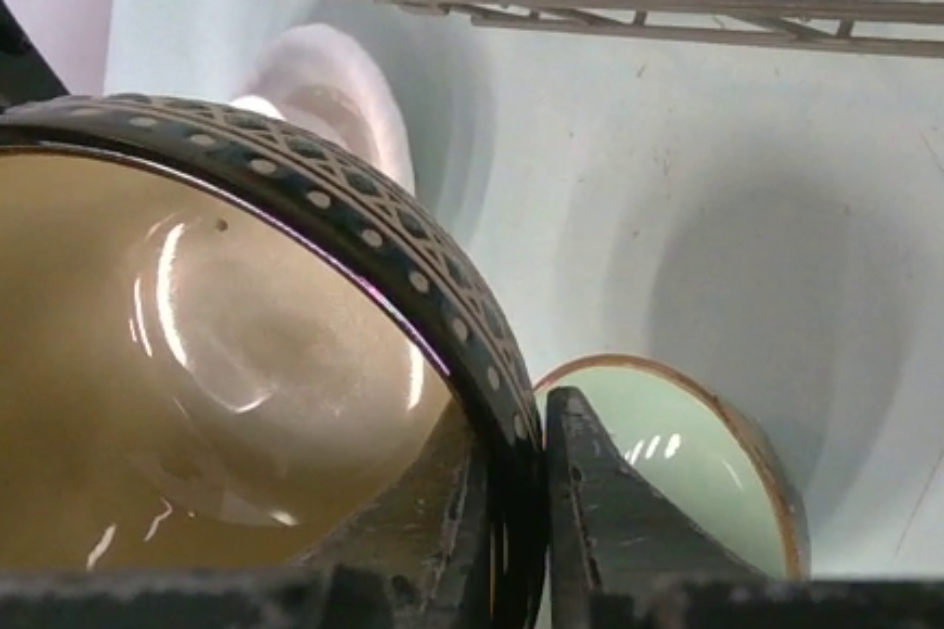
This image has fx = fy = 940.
What side-to-side motion aligns the claw with the pale green bowl at pixel (691, 445), in cm? right: 6 cm
By how much should the gripper move forward to bring its tips level with the pale green bowl at pixel (691, 445), in cm? 8 cm
